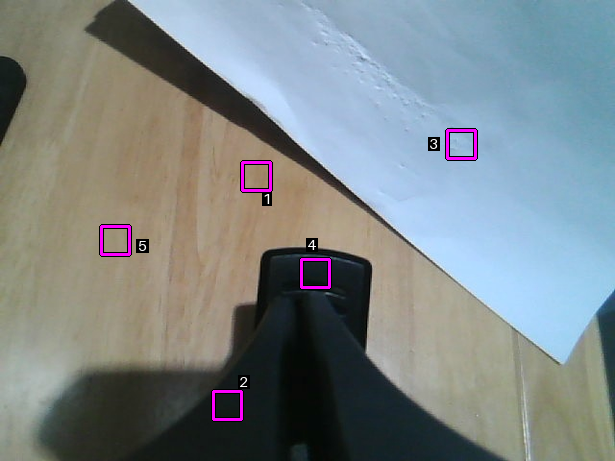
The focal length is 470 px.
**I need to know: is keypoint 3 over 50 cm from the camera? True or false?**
false

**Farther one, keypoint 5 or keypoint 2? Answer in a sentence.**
Of keypoint 5 and keypoint 2, the more distant from the viewpoint is keypoint 5.

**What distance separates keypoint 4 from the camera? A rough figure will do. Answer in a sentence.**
The range from the camera to keypoint 4 is 12 cm.

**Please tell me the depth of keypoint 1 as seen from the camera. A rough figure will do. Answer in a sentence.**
The depth of keypoint 1 is 23 cm.

